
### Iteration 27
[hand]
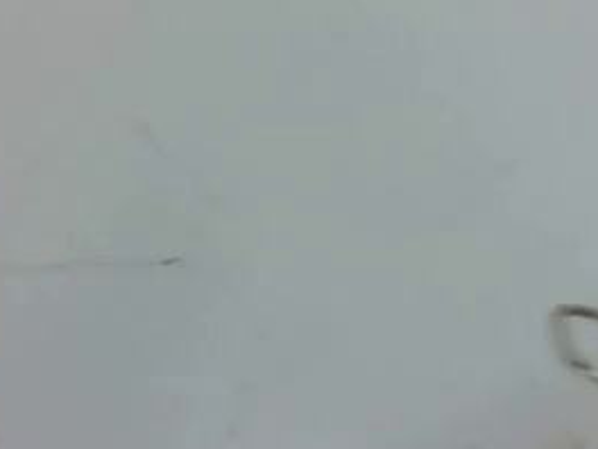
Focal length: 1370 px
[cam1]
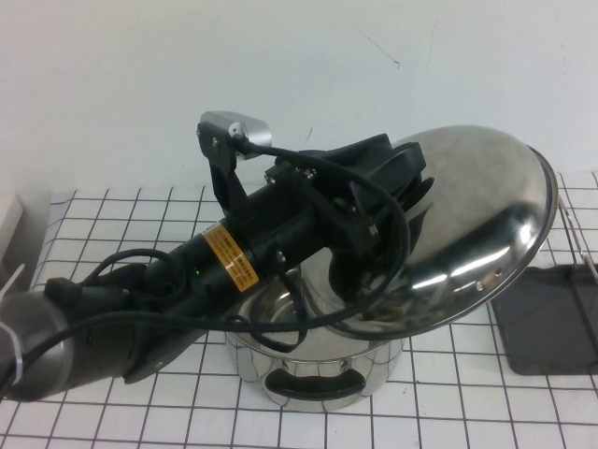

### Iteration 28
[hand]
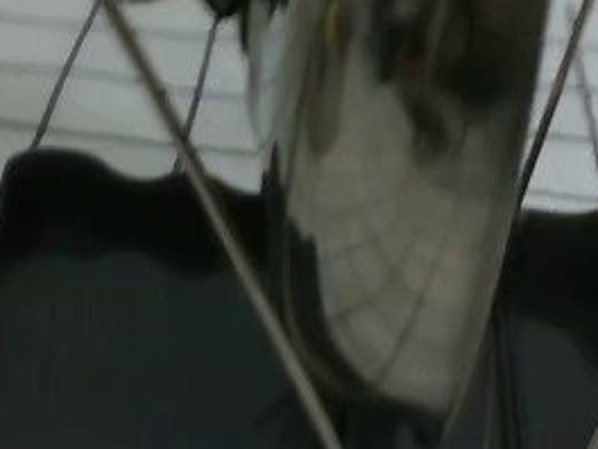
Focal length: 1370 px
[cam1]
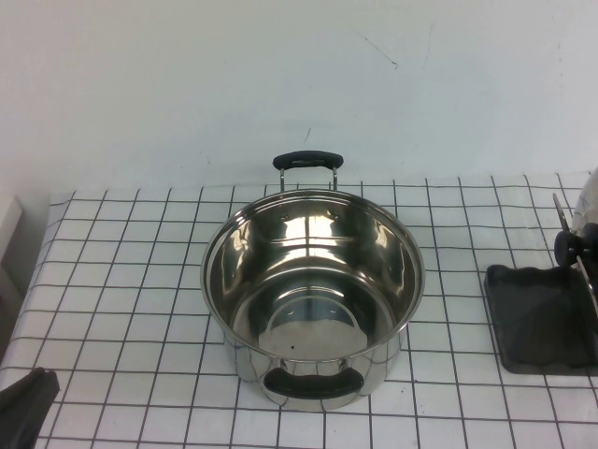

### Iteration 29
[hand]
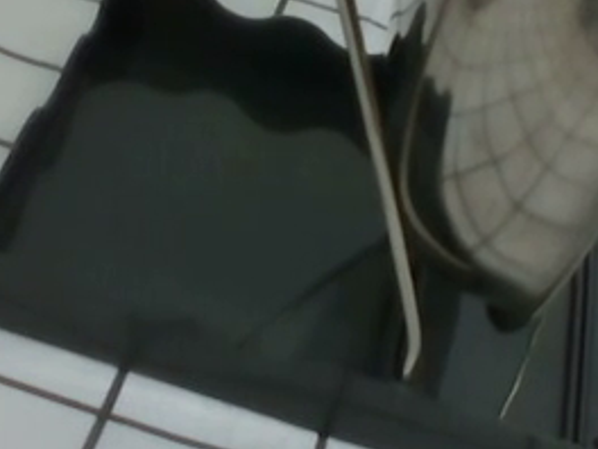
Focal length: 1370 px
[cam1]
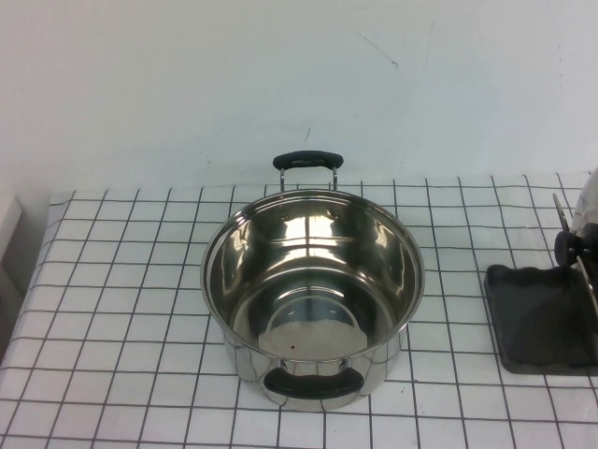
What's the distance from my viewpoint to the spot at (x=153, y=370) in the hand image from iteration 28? The spot at (x=153, y=370) in the hand image from iteration 28 appears at a camera distance of 36.4 cm.
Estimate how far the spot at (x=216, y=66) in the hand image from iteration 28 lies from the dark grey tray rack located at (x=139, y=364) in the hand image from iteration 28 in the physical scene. The spot at (x=216, y=66) in the hand image from iteration 28 lies at a distance from the dark grey tray rack located at (x=139, y=364) in the hand image from iteration 28 of about 16.9 cm.
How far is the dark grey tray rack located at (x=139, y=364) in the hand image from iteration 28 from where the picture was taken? From where the picture was taken, the dark grey tray rack located at (x=139, y=364) in the hand image from iteration 28 is about 36.6 cm away.
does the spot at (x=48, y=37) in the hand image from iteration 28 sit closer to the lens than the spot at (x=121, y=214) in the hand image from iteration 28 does Nope.
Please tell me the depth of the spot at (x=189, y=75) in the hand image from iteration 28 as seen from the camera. In camera coordinates, the spot at (x=189, y=75) in the hand image from iteration 28 has a depth of 49.8 cm.
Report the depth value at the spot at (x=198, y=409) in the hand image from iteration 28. The distance from the camera to the spot at (x=198, y=409) in the hand image from iteration 28 is 35.4 cm.
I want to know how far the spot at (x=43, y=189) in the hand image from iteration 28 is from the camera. Along the camera's viewing axis, the spot at (x=43, y=189) in the hand image from iteration 28 is 40.7 cm out.
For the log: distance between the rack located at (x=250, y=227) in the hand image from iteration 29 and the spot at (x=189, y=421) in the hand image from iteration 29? A string stretched from the rack located at (x=250, y=227) in the hand image from iteration 29 to the spot at (x=189, y=421) in the hand image from iteration 29 would measure 7.2 cm.
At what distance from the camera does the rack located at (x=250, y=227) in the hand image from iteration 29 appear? The range from the camera to the rack located at (x=250, y=227) in the hand image from iteration 29 is 35.9 cm.
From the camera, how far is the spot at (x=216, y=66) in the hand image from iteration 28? The camera is separated from the spot at (x=216, y=66) in the hand image from iteration 28 by 50.5 cm.
